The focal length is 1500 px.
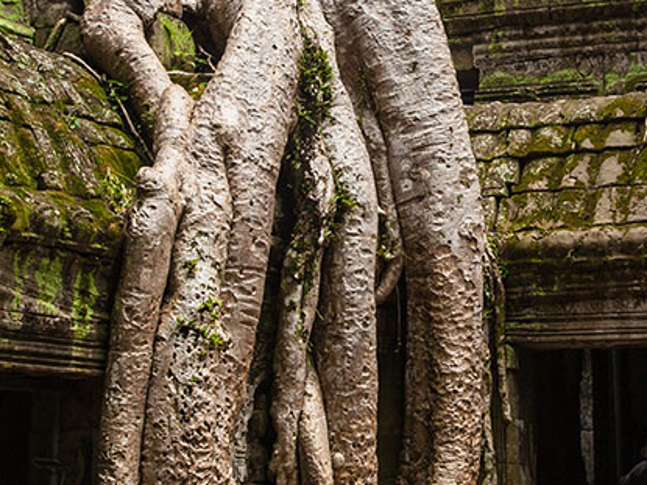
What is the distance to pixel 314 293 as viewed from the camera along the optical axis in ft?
21.6

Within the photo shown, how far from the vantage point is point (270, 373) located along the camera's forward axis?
21.5ft

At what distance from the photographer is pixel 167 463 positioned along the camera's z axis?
5768 mm

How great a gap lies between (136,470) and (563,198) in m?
3.07

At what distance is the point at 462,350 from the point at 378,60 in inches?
61.4

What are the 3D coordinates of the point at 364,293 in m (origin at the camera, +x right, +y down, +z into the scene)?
(0.18, 0.23, 6.75)

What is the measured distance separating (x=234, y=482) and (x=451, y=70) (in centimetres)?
264

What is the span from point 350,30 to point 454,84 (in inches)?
24.3

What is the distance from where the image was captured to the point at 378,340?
752cm

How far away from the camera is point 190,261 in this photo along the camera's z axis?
606 cm

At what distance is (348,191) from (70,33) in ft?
4.77

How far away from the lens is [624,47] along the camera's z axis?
29.5ft

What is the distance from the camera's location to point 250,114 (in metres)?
6.47

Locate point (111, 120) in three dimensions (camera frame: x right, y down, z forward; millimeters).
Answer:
(-903, -522, 6457)

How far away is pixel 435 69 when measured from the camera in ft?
24.9

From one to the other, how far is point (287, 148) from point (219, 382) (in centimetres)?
132

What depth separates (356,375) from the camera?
6.65m

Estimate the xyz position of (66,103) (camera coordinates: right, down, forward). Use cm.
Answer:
(-107, -58, 628)
